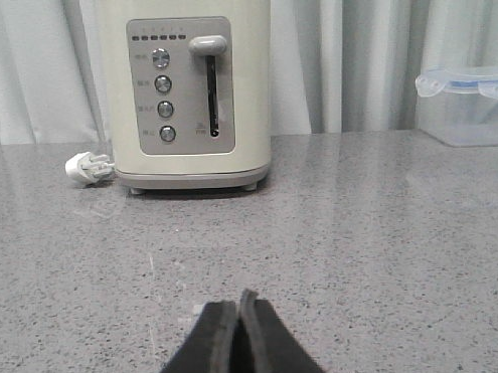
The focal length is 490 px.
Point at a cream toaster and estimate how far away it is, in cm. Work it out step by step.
Position in the image: (192, 96)
Endpoints: (108, 97), (268, 97)
Size in the image = 268 − 108 = 160 px
Real size ≈ 13.7 cm
Distance = focal length × real size / size in the image = 490 × 13.7 / 160 = 42.0 cm
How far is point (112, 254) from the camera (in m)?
0.35
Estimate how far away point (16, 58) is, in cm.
64.1
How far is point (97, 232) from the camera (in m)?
0.39
